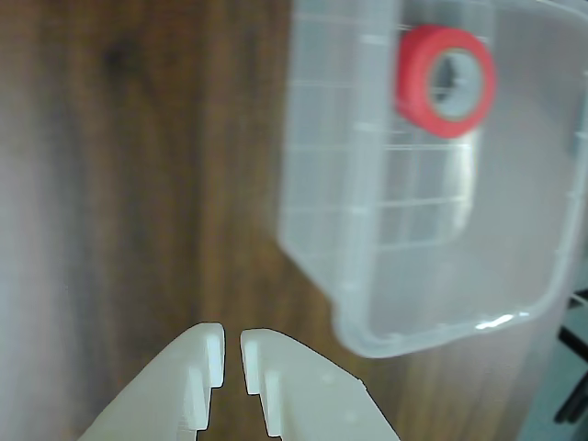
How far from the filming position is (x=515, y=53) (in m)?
0.253

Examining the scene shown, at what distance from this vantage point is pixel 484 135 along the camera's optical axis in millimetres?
281

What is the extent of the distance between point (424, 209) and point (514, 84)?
11.9 centimetres

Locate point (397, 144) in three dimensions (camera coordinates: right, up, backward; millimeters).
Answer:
(72, 41, -260)

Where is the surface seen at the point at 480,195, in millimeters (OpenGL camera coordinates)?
(143, 10, -283)

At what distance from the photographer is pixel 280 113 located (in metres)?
0.235

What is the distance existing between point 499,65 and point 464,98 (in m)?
0.062

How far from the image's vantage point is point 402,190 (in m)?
0.273

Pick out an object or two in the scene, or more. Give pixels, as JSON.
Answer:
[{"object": "tape", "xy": [412, 79]}, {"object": "box", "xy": [317, 193]}]

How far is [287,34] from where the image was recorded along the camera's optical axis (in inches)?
8.70

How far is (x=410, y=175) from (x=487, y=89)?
0.260 ft

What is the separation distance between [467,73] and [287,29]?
11.5 centimetres

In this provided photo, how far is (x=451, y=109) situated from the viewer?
0.239 meters

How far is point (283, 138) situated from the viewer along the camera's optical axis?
0.784 ft

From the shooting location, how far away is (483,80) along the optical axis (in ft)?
0.760
